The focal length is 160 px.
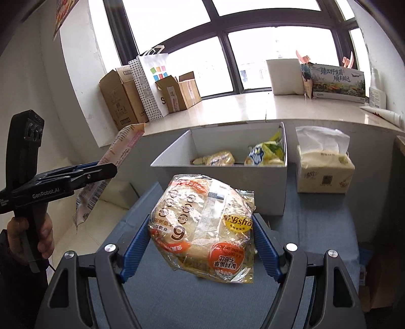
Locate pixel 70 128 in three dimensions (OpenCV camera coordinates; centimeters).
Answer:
(-98.4, -35.9, 84.1)

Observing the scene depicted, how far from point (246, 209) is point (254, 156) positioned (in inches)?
7.22

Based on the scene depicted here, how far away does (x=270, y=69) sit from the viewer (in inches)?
21.17

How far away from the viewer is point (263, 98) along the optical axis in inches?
23.31

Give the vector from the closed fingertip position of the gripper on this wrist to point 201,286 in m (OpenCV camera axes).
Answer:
(0.003, 0.148, 0.082)

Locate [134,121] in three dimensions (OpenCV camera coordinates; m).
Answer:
(-0.384, -0.319, 0.816)

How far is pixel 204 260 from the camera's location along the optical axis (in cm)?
8.4

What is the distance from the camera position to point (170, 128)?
0.550m

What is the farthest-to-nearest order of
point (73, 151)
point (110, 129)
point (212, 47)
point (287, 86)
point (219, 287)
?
point (73, 151) → point (110, 129) → point (212, 47) → point (287, 86) → point (219, 287)

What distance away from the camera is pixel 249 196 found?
0.136 m

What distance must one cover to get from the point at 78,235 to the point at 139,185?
588 mm

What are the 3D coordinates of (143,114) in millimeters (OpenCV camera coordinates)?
(-328, -357, 826)

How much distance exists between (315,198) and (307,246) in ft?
0.399

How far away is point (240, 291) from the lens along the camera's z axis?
0.611 ft

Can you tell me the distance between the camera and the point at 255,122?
0.386 metres

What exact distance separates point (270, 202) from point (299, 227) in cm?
8.0

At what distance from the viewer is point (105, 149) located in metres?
0.796

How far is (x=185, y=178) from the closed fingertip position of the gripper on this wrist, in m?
0.036

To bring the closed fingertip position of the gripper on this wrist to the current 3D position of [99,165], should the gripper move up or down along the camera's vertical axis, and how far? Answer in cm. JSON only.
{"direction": "up", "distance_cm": 4.8}

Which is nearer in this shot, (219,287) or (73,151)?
(219,287)

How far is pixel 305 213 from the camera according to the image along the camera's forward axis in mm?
256

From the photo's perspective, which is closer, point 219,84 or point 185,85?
point 185,85

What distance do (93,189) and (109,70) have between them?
3.668ft

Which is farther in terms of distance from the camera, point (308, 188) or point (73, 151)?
point (73, 151)

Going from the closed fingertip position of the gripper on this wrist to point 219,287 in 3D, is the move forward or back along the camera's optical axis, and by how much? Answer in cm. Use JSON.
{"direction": "forward", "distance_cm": 7.3}

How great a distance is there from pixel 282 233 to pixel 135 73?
3.106 feet

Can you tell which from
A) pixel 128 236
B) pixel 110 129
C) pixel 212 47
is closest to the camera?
pixel 128 236
